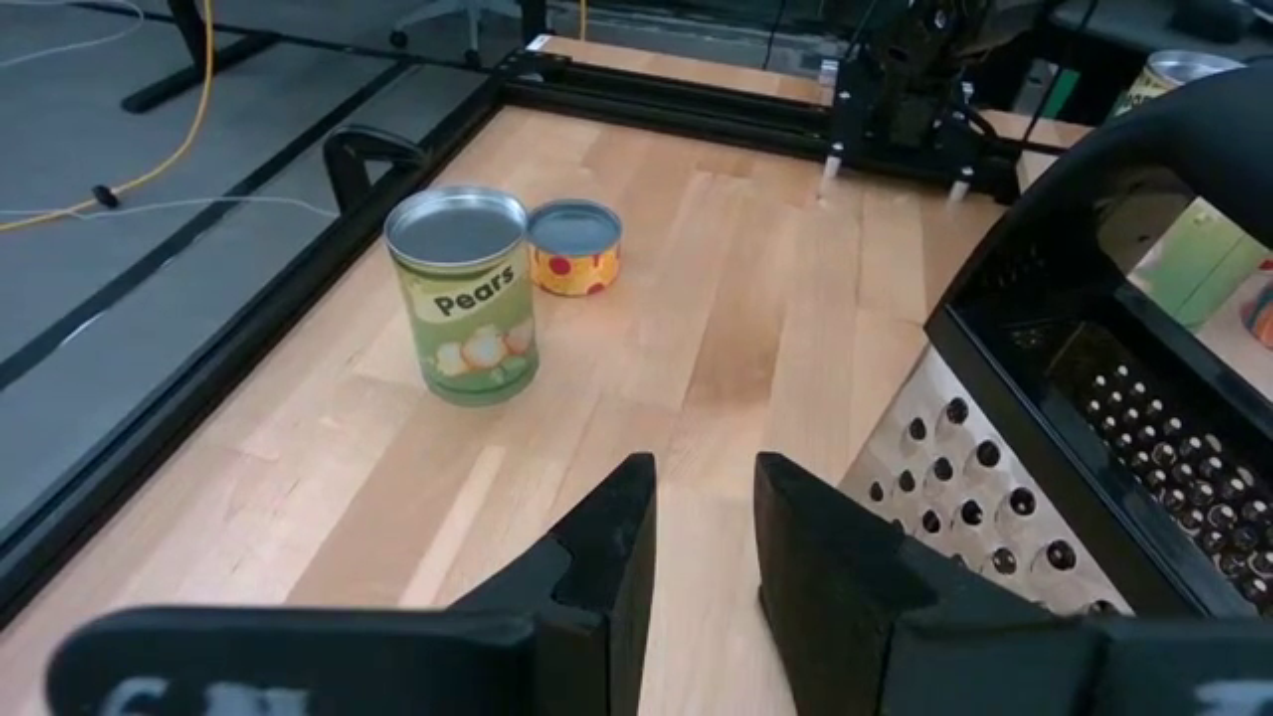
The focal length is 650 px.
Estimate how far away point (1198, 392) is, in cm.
14.5
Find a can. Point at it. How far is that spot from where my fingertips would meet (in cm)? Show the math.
Where the fingertips would meet: pixel (702, 477), depth ≈ 11.0 cm
Can: pixel (458, 225), depth ≈ 31.0 cm
Ahead = object depth - fingertip depth = 31.0 - 11.0 = 20.0 cm
Right of the fingertips ≈ -9.9 cm
Down from the fingertips ≈ -8.6 cm
Straight-line distance = sqrt(ahead^2 + right^2 + down^2) = sqrt(20.0^2 + (-9.9)^2 + (-8.6)^2) = 23.9 cm
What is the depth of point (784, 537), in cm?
8.7
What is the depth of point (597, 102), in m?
0.584
